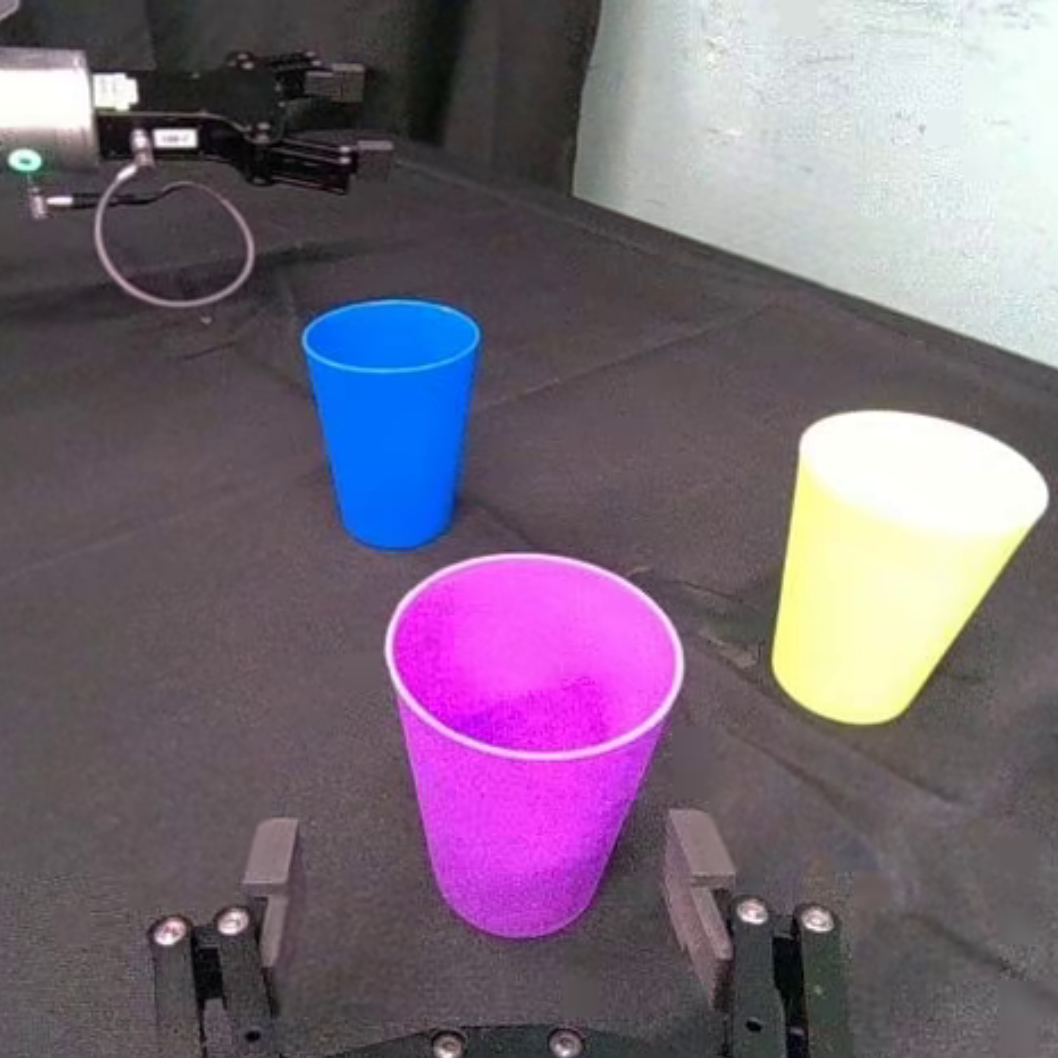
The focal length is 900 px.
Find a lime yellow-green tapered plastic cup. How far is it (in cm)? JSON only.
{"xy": [909, 577], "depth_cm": 23.5}
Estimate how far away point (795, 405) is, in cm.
44.8
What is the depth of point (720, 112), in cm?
89.8
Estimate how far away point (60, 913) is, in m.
0.231
